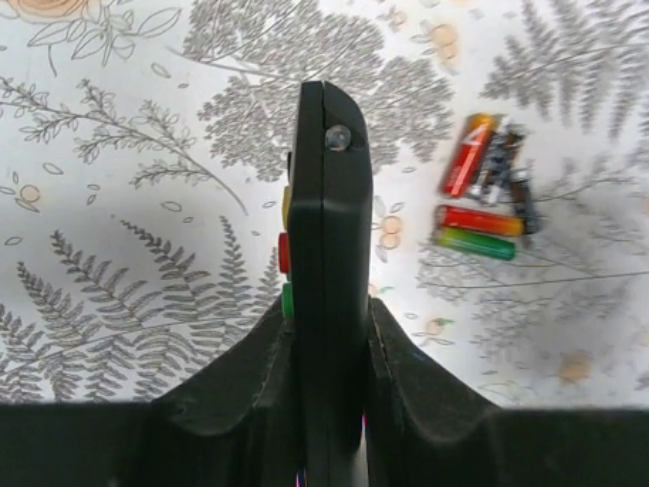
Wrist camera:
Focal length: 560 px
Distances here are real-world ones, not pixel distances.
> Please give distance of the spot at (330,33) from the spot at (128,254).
13.6 cm.
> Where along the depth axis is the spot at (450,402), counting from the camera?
7.8 cm.
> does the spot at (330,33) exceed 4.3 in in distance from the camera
Yes.
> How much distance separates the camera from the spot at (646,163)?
30.2 cm.
